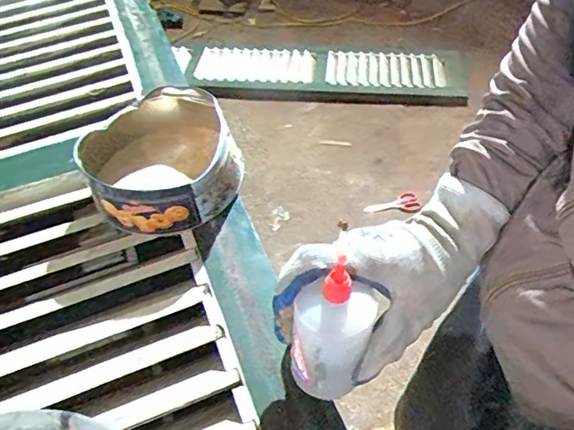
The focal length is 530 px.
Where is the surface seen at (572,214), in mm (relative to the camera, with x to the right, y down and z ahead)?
(141, 0, 256)

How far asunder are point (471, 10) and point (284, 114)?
1223 millimetres

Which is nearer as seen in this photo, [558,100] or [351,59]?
[558,100]

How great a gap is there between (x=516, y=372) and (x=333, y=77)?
1791 mm

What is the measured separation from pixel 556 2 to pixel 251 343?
0.32 m

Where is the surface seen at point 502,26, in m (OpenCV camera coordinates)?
(1.033, -0.903, 2.488)

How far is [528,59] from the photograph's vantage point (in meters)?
0.36

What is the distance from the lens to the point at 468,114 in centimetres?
196.9

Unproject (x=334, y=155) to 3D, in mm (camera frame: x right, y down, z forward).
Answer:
(164, -205, 1821)

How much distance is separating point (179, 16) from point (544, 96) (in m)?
2.39

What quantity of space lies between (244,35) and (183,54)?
0.34 meters

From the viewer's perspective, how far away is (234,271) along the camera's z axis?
0.46 meters

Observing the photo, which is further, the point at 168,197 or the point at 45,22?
the point at 45,22

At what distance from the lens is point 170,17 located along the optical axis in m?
2.44

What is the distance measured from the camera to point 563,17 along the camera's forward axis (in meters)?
0.34

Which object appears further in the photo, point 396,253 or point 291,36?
point 291,36

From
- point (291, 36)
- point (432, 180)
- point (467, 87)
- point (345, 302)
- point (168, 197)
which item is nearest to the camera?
point (345, 302)

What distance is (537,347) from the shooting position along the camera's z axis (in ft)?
1.05

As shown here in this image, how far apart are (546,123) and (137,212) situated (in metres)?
0.33

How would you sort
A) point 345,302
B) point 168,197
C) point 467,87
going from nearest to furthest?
point 345,302 < point 168,197 < point 467,87

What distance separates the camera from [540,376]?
323 mm

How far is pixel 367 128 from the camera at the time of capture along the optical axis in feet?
6.30

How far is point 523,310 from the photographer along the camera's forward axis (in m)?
0.33
